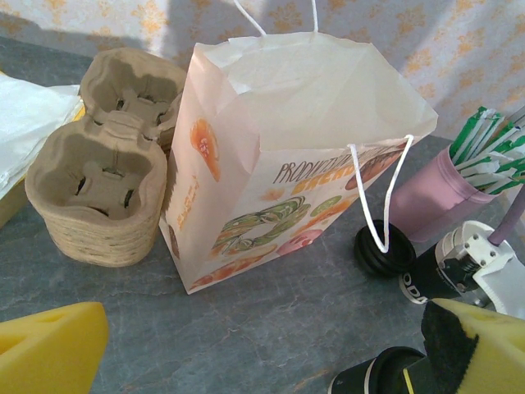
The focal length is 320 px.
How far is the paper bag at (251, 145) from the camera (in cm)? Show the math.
Actual size ≈ 31.7 cm
Opposite edges: (161, 229), (362, 43)
Size in pixels = √((362 − 161)² + (229 − 43)²) = 274 px
Depth = focal length × actual size / size in pixels = 320 × 31.7 / 274 = 37.0 cm
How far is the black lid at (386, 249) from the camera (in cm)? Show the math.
Actual size ≈ 9.6 cm
Opposite edges: (354, 252), (413, 248)
Size in pixels = √((413 − 354)² + (252 − 248)²) = 59 px
Depth = focal length × actual size / size in pixels = 320 × 9.6 / 59 = 52.1 cm
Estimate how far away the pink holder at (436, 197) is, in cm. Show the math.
Actual size ≈ 9.6 cm
Opposite edges: (414, 175), (454, 221)
Size in pixels = √((454 − 414)² + (221 − 175)²) = 61 px
Depth = focal length × actual size / size in pixels = 320 × 9.6 / 61 = 50.4 cm
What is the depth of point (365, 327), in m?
0.46
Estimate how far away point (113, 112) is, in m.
0.32
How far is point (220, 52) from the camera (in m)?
0.25
